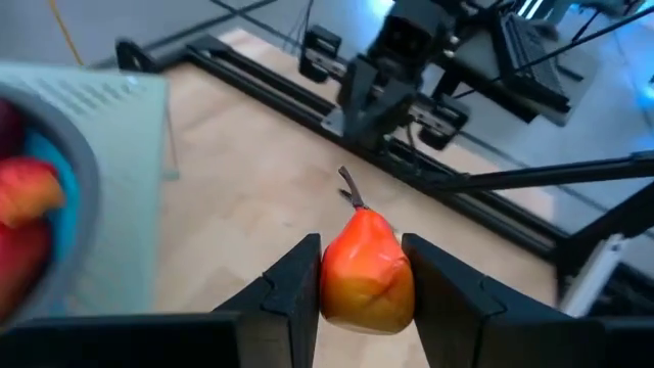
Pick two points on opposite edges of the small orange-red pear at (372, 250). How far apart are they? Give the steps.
Real span ≈ 2.2 cm
Edges: (325, 250), (402, 250)
Span in the image = 402 - 325 = 77 px
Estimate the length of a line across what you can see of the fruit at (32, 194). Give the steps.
Real span ≈ 3.1 cm
Edges: (32, 157), (32, 220)
Span in the image = 220 - 157 = 63 px
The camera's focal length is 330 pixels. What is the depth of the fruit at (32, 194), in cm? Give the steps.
Distance = focal length * real span / span in the image = 330 * 3.1 / 63 = 16.2 cm
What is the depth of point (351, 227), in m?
0.100
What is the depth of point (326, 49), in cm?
34.2
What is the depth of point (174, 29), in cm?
225.6
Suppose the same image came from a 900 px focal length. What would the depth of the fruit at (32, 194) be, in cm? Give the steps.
Distance = focal length * real span / span in the image = 900 * 3.1 / 63 = 44.3 cm
